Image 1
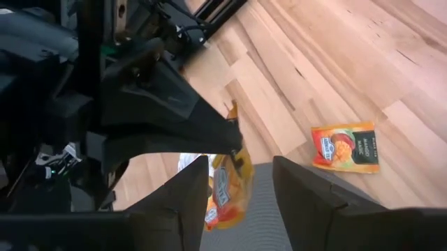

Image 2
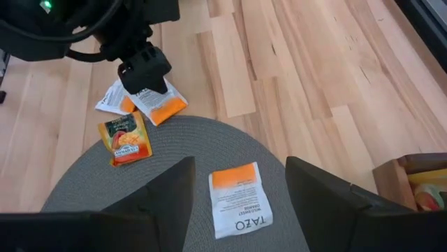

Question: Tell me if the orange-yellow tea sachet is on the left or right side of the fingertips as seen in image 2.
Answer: left

